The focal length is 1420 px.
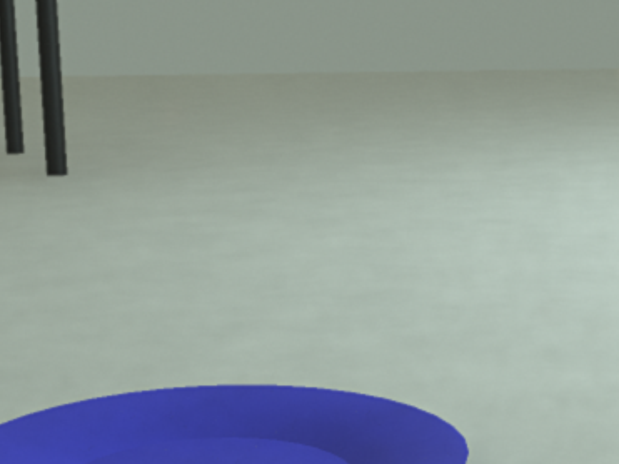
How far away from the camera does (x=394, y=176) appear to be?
176.6cm

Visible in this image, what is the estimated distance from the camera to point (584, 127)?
2.414m

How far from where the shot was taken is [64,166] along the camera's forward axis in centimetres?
189.1

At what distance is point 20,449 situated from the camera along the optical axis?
2.033 feet

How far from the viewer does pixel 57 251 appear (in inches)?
49.29

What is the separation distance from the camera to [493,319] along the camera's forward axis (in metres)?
0.916

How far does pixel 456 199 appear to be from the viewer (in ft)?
4.997
